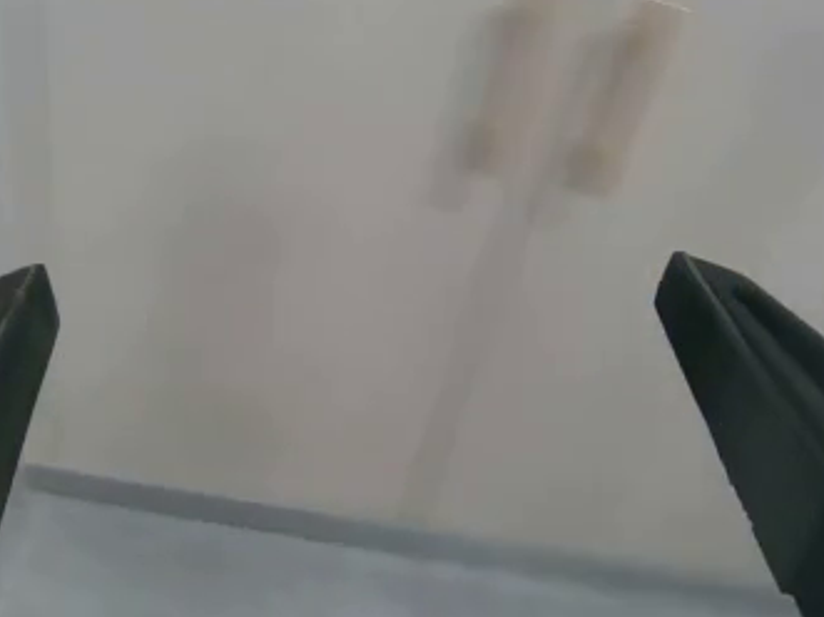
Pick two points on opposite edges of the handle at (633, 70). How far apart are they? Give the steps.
Actual size ≈ 14.0 cm
Edges: (586, 190), (661, 0)
Apparent size = sqrt((661 - 586)^2 + (190 - 0)^2) = 204 px
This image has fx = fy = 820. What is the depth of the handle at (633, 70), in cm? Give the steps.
Depth = focal length * actual size / apparent size = 820 * 14.0 / 204 = 56.3 cm
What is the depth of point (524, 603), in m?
0.935
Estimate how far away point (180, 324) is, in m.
0.724
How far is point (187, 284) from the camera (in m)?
0.699
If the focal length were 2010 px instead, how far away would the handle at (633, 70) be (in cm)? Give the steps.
Depth = focal length * actual size / apparent size = 2010 * 14.0 / 204 = 137.9 cm
